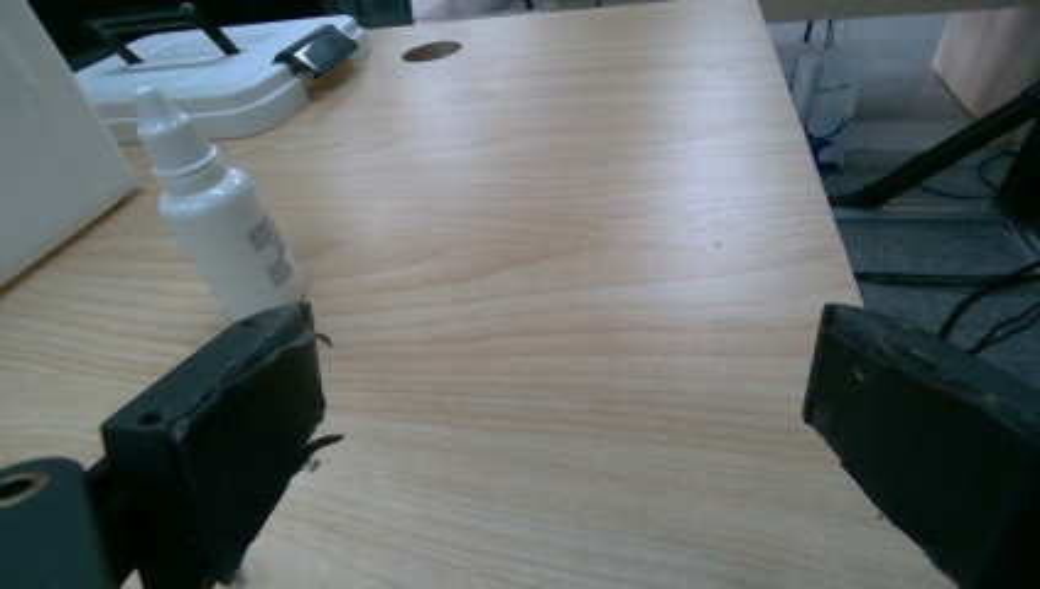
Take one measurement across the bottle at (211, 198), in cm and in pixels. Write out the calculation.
True size ≈ 2.9 cm
Edge pixels: (169, 227), (246, 176)
Size in pixels = √((246 - 169)² + (227 - 176)²) = 92 px
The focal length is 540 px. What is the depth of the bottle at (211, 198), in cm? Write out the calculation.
Distance from the camera = focal length × true size / size in pixels = 540 × 2.9 / 92 = 17.0 cm
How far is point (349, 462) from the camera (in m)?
0.146
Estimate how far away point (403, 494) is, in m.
0.136
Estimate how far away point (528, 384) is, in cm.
15.7
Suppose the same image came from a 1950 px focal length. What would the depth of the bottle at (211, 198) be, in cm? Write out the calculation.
Distance from the camera = focal length × true size / size in pixels = 1950 × 2.9 / 92 = 61.5 cm
